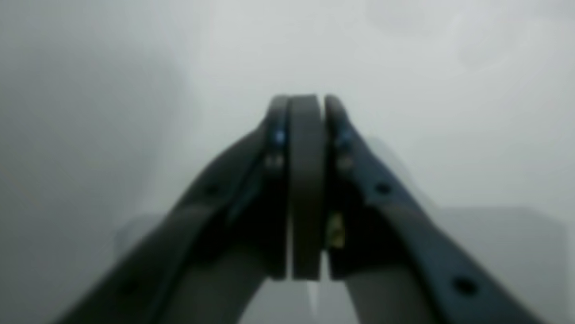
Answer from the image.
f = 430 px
From where the picture was taken, pixel x=116, y=246 is about 172 millimetres away.
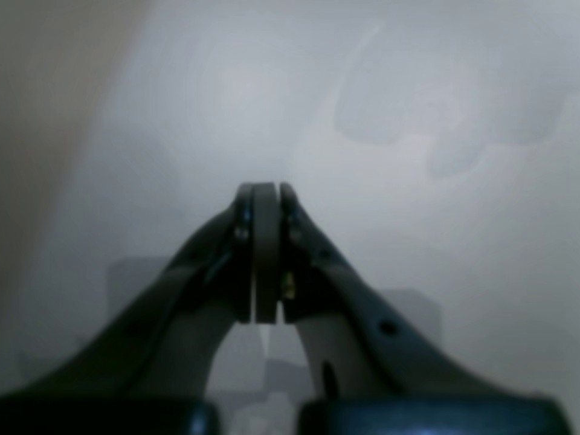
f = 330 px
From where the picture was taken, pixel x=287, y=348 is about 164 millimetres away.
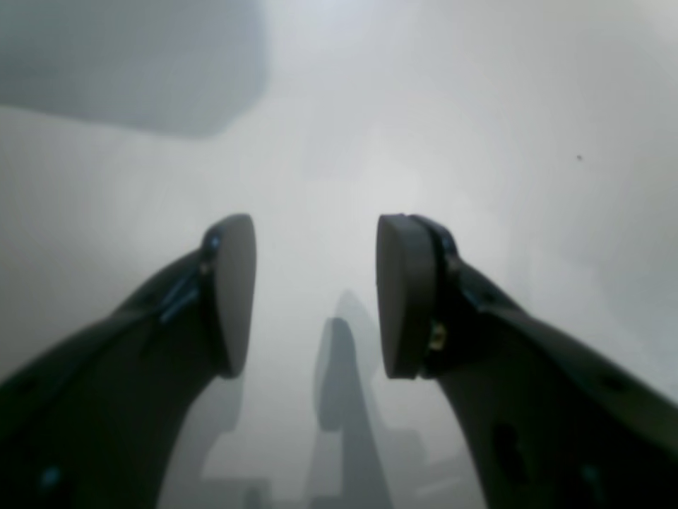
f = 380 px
From where the picture was taken, pixel x=283, y=82 is about 207 millimetres away.
